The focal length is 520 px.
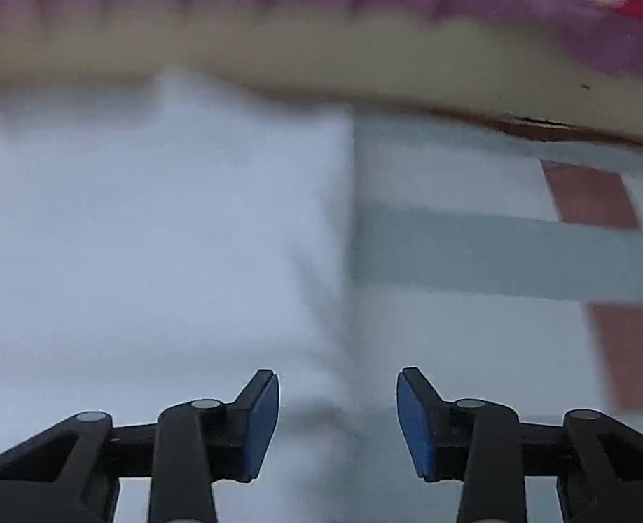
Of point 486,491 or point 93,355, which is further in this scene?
point 93,355

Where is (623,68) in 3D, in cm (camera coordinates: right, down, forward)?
(21.8, -14.1, 31.4)

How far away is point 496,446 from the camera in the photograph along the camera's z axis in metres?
0.080

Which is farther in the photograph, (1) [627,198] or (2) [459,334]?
(1) [627,198]

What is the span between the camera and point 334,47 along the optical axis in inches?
14.28

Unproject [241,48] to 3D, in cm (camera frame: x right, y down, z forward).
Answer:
(-6.1, -16.1, 36.7)

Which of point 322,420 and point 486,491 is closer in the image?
point 486,491

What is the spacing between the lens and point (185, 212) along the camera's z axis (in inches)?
11.55

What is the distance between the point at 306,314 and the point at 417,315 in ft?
0.180

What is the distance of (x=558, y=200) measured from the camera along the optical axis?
319 mm

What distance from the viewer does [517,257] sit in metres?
0.282

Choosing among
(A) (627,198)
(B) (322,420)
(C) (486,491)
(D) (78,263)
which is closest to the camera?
(C) (486,491)

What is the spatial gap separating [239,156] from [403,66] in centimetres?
14.4

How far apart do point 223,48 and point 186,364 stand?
0.252 meters

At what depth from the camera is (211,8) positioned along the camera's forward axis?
34.1 centimetres

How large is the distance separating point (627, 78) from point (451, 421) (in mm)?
379

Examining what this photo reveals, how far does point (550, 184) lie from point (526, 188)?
0.021 meters

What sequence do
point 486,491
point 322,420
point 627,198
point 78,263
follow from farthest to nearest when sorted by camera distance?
point 627,198 > point 78,263 > point 322,420 > point 486,491

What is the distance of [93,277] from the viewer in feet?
0.851

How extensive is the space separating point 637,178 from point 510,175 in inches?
4.38

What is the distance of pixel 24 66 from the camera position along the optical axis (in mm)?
379

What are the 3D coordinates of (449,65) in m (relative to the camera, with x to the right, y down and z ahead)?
(0.096, -0.147, 0.365)

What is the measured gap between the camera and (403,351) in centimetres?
23.9
